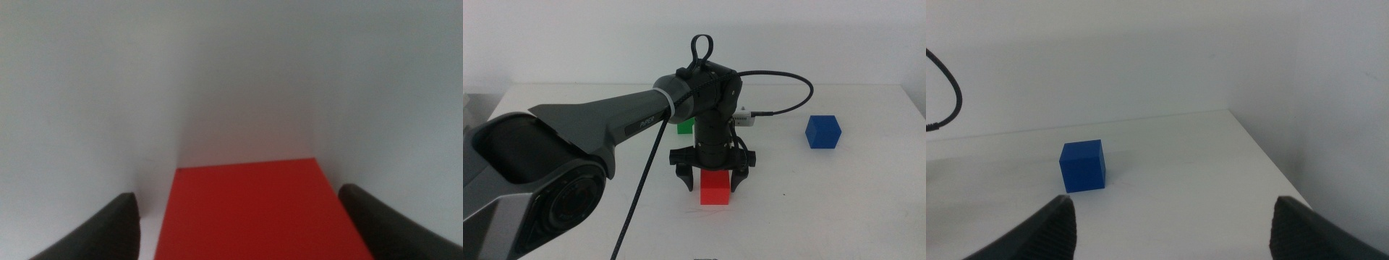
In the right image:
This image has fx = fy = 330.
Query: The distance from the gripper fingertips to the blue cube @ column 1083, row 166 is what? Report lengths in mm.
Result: 329
